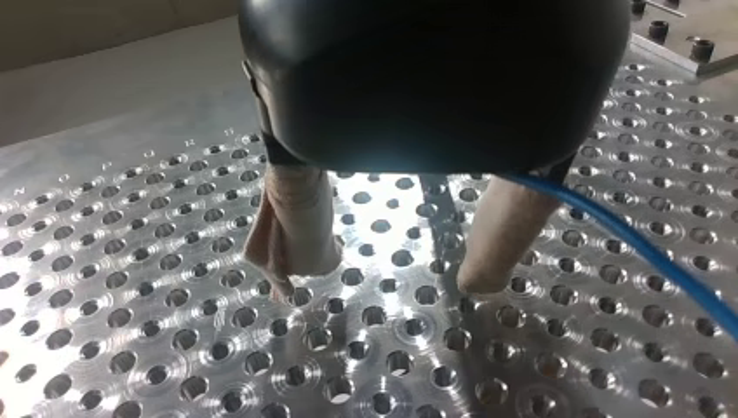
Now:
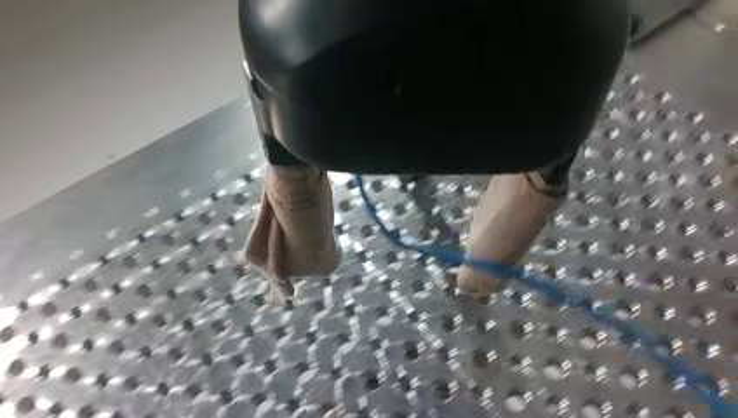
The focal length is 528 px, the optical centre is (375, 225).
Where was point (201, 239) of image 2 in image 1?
[186, 181]
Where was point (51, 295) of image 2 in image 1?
[26, 207]
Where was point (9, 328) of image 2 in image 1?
out of view
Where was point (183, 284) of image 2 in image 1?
[152, 217]
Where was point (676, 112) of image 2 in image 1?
out of view
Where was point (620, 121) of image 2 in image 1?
[675, 133]
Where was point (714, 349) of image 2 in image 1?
out of view
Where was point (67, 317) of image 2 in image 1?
[28, 229]
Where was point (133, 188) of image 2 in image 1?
[142, 133]
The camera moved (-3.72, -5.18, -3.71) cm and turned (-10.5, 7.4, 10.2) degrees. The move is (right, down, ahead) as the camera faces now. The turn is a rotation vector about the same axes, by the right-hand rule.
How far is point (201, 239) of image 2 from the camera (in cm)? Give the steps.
In image 1: (186, 181)
Lens distortion: small
Without the rotation = (186, 181) rotated by (10.5, -7.4, -10.2) degrees = (84, 120)
Disparity in y = 120 − 239 = -119 px
Pixels from centre = 120 − 225 = -105 px
Depth = (focal length × move down − pixels from centre × move ahead) / disparity = (528 × (-5.18) − (-105) × (-3.71)) / (-119) = (-2735.04 − 389.55) / (-119) = -3124.59 / (-119) = 26.3 cm
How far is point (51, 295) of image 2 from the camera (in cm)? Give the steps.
In image 1: (26, 207)
Lens distortion: small
Without the rotation = (26, 207) rotated by (10.5, -7.4, -10.2) degrees = (-94, 179)
Disparity in x = -94 − 51 = -145 px
Pixels from centre = -94 − 375 = -469 px
Depth = (focal length × move right − pixels from centre × move ahead) / disparity = (528 × (-3.72) − (-469) × (-3.71)) / (-145) = (-1964.16 − 1739.99) / (-145) = -3704.15 / (-145) = 25.5 cm
